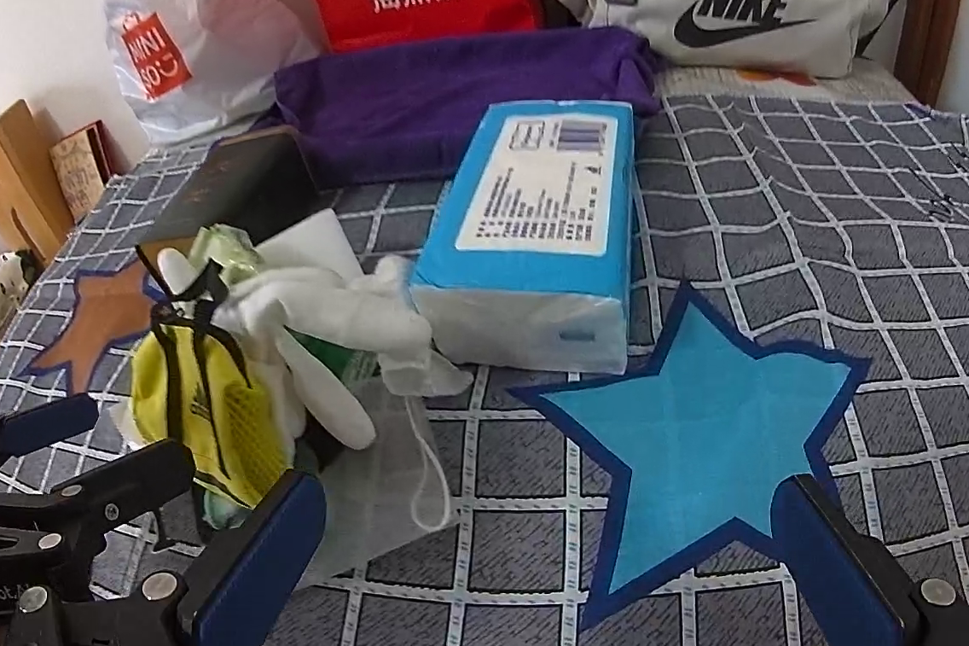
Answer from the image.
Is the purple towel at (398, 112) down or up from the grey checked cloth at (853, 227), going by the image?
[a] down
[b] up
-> b
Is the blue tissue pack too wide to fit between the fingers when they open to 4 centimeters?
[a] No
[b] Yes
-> b
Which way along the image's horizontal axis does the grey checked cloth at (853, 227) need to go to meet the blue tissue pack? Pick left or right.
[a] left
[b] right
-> a
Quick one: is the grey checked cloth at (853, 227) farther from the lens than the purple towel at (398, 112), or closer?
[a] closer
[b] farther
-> a
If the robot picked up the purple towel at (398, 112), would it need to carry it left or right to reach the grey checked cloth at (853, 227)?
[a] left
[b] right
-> b
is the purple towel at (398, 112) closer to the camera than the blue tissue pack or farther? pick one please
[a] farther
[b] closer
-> a
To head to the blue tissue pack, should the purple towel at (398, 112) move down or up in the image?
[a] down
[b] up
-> a
